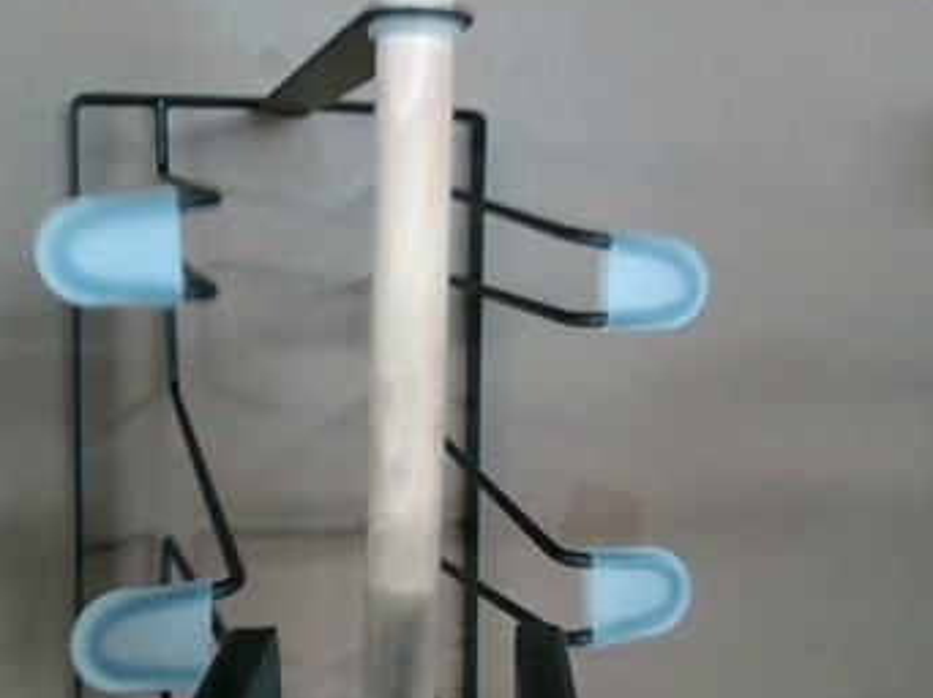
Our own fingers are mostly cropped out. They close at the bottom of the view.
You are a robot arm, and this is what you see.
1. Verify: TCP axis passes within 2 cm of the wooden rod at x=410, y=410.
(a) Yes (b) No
(b)
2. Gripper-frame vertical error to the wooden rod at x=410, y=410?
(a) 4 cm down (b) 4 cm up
(b)
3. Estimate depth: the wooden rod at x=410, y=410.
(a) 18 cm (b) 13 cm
(a)
